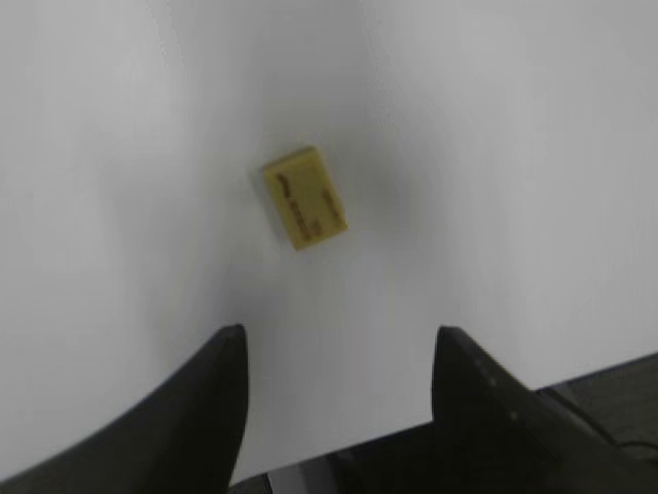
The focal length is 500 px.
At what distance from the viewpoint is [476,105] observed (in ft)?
0.614

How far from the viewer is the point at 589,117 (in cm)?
19.7

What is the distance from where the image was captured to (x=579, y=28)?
185mm

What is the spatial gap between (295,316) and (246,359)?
8.5 centimetres

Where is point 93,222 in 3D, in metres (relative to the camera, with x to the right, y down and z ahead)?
(-0.082, -0.002, 0.176)

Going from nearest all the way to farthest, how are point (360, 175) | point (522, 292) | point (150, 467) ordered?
1. point (150, 467)
2. point (360, 175)
3. point (522, 292)

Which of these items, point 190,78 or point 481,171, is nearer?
point 190,78

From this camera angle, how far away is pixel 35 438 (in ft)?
0.649

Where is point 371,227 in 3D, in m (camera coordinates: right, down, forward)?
(0.016, 0.000, 0.195)

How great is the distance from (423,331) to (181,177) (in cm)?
11.6

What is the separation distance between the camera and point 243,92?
0.171 m

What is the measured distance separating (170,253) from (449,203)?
0.107 meters

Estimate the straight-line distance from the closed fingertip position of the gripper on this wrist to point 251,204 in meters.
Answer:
0.084

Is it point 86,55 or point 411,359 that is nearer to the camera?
point 86,55

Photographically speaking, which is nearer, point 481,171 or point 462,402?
point 462,402

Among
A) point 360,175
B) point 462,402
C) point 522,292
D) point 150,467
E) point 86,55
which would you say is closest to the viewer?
point 150,467

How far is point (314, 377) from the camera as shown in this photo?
0.695 feet

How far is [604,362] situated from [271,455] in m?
0.157

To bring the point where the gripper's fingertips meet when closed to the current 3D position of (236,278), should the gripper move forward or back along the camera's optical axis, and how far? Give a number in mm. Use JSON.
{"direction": "forward", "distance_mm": 72}

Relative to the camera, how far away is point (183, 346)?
0.197 m

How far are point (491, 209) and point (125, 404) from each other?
0.537 feet

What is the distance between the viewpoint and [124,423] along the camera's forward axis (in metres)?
0.078

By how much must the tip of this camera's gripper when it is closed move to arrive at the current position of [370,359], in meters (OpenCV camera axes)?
(0.015, 0.020, 0.094)

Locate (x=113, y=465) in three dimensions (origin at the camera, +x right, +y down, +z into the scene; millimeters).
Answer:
(-28, 31, 66)

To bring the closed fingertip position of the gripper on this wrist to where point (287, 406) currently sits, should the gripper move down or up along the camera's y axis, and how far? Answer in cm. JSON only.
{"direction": "down", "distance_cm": 3.9}

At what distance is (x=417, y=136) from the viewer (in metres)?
0.187
